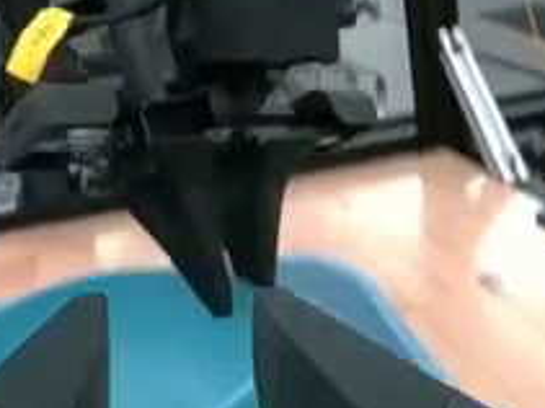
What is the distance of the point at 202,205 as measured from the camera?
354 mm

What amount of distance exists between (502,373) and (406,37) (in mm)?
410

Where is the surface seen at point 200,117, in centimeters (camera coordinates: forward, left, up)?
(35.4, 3.1, 3.7)

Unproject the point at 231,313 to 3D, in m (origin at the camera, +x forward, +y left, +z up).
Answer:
(0.369, 0.019, -0.047)

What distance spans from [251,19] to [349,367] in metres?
0.263

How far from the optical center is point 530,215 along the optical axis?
2.103 ft

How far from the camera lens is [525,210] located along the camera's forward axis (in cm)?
65.1

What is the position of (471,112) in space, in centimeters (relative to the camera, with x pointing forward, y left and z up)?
(75.3, -16.2, 7.8)

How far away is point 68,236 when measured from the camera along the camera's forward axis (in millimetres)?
709

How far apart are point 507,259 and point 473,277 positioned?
3.2 centimetres

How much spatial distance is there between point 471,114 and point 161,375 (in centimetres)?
43.3

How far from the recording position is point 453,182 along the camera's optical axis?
0.719 metres

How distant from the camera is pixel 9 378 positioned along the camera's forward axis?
3.03 inches

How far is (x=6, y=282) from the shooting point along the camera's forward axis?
0.635 metres

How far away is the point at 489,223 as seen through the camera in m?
0.634

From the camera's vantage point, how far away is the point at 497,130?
29.02 inches
